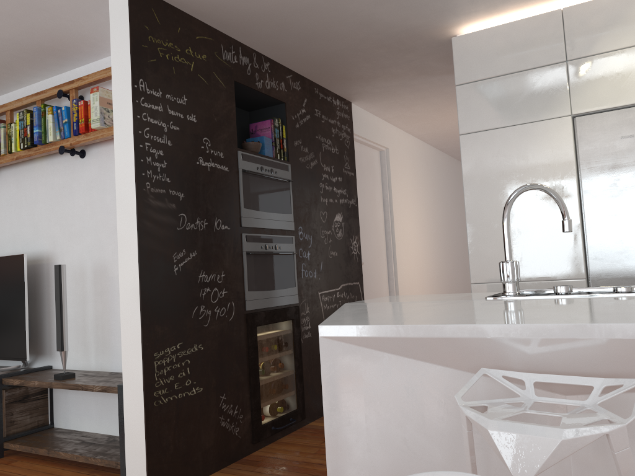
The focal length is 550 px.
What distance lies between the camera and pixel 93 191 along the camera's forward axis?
11.8ft

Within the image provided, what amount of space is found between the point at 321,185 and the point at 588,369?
3.04 m

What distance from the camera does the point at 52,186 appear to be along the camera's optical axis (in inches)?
150

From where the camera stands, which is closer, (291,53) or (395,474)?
(395,474)

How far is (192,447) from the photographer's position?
2.80 metres

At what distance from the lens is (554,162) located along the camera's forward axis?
311 cm

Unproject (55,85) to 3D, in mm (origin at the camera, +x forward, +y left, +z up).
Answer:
(3824, 1822, 1063)

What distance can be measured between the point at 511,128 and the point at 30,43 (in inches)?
115

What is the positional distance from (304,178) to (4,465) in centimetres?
262

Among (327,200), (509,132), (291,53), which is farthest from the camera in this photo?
(327,200)

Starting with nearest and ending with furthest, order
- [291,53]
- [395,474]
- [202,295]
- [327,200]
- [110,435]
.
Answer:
[395,474], [202,295], [110,435], [291,53], [327,200]

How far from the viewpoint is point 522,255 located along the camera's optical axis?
10.4 feet

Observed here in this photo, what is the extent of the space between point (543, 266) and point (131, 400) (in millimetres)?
2311

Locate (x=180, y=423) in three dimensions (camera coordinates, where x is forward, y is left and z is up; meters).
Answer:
(2.75, 0.68, -0.93)

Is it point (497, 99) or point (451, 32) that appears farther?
point (451, 32)

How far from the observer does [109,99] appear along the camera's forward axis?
3367mm

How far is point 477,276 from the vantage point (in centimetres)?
331

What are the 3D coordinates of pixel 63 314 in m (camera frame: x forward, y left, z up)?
(3.32, 1.54, -0.46)

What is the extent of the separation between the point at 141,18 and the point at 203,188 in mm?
904

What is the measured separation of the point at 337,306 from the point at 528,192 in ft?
5.68

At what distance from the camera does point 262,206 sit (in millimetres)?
3508

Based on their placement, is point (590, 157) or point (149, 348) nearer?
point (149, 348)

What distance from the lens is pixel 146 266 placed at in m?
2.64
